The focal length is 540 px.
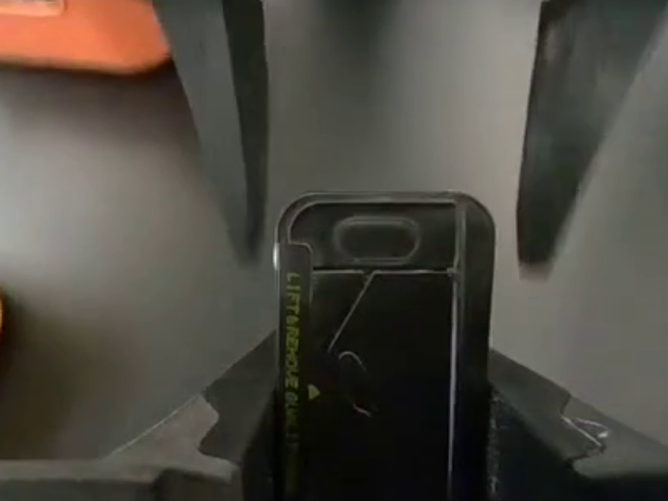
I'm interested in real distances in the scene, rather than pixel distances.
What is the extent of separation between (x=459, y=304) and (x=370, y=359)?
15 mm

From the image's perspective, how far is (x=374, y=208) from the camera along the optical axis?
0.077 metres

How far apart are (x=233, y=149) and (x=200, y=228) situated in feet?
0.788

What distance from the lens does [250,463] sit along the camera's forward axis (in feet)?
0.205

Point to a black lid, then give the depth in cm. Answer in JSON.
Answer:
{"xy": [384, 366], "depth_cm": 7.7}

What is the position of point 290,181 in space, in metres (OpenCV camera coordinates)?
(-0.029, -0.045, 0.357)

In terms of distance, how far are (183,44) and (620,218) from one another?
27.8cm

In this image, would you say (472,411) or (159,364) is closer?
(472,411)

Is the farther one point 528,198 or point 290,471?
point 528,198

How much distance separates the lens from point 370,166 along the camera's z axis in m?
0.352

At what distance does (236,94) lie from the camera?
0.119m

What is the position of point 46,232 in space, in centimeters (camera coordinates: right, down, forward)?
(-20.1, -1.3, 37.2)

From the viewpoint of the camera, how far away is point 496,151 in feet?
1.124

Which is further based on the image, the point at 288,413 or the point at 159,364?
the point at 159,364

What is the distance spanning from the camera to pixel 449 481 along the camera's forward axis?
79mm

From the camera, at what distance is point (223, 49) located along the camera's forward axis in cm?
11.6

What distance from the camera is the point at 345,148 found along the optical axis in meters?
0.361

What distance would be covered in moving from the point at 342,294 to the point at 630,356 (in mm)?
258
